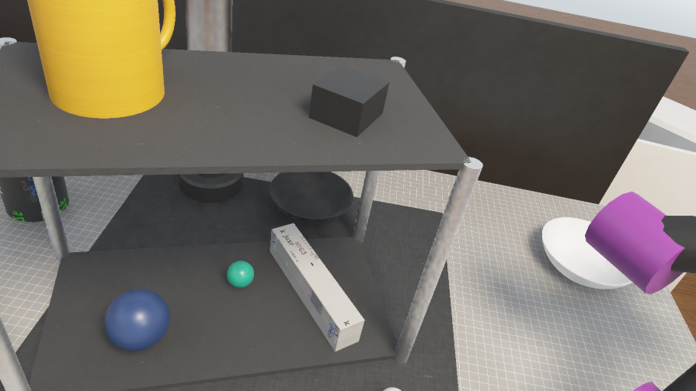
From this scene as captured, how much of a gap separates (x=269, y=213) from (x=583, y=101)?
631 mm

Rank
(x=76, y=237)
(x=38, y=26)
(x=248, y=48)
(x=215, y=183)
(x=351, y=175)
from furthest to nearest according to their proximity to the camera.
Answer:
(x=248, y=48)
(x=351, y=175)
(x=215, y=183)
(x=76, y=237)
(x=38, y=26)

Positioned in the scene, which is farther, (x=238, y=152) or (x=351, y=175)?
(x=351, y=175)

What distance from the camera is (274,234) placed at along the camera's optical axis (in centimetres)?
68.6

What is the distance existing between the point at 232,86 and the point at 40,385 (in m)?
0.365

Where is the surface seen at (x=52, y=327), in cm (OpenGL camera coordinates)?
(-33.4, -15.0, -57.2)

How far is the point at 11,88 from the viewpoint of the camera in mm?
422

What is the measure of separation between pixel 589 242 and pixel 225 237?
478mm

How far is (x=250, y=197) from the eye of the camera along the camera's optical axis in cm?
81.4

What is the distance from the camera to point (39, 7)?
0.358 metres

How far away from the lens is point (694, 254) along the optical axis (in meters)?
0.435

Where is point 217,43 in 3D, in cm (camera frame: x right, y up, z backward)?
(-16.9, 19.6, -65.3)

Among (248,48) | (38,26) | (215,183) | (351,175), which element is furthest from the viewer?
(248,48)

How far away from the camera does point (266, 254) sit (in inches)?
28.00

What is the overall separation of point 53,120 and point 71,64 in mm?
49

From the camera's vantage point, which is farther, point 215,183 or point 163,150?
point 215,183

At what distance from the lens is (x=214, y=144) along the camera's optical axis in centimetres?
40.3

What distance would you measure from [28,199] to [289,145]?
0.454 m

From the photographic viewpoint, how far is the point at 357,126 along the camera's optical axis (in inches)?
17.29

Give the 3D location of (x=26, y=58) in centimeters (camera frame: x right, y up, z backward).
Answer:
(-29.5, 12.6, -46.4)

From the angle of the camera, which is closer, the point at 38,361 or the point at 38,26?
the point at 38,26

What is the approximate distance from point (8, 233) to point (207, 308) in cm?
29.9

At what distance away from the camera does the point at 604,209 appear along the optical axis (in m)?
0.487
